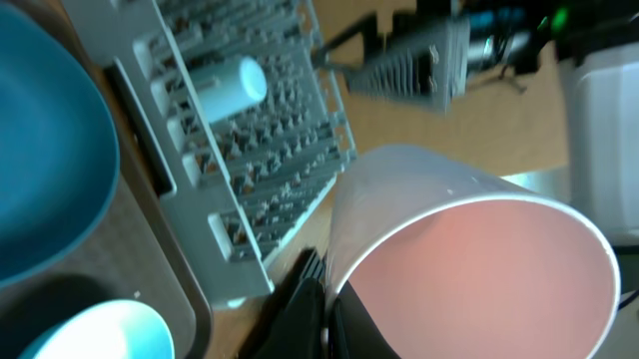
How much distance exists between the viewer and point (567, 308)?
0.311 ft

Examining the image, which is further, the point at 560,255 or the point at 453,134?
the point at 453,134

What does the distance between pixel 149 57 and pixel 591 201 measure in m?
0.452

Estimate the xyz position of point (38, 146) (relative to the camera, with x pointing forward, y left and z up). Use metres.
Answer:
(0.268, 0.237, 0.028)

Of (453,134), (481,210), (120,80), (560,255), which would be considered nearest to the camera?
(560,255)

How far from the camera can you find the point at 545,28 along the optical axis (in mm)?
281

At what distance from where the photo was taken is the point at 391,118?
0.877m

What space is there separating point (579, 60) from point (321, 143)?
51.2 cm

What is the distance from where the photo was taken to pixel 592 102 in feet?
0.909

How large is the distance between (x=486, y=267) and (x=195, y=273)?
0.353m

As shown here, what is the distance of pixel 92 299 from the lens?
0.288 metres

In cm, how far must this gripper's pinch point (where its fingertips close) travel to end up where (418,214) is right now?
4.1

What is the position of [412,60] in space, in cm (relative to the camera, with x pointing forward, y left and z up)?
(23.3, -6.5, 8.6)

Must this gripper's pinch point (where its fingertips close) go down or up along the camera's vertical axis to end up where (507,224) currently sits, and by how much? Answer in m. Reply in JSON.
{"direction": "up", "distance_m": 0.018}

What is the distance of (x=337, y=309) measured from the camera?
72 millimetres

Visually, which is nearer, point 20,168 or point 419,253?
point 419,253

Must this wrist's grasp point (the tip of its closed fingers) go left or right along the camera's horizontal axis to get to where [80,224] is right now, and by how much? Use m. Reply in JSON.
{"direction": "left", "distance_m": 0.189}

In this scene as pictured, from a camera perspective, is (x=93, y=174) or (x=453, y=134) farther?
(x=453, y=134)

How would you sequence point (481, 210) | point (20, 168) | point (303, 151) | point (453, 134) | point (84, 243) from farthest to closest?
point (453, 134) > point (303, 151) > point (84, 243) > point (20, 168) > point (481, 210)

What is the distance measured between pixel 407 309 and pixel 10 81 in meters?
0.337

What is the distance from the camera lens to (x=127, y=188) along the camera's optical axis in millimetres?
339

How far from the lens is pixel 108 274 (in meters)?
0.305

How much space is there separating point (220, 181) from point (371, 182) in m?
0.265

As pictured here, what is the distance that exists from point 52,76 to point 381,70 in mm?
269

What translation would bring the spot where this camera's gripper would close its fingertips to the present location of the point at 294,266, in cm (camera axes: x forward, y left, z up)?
(52.2, 5.3, -13.2)

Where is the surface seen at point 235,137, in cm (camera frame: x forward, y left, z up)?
(50.8, 13.6, 6.7)

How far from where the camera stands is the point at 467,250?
0.435 feet
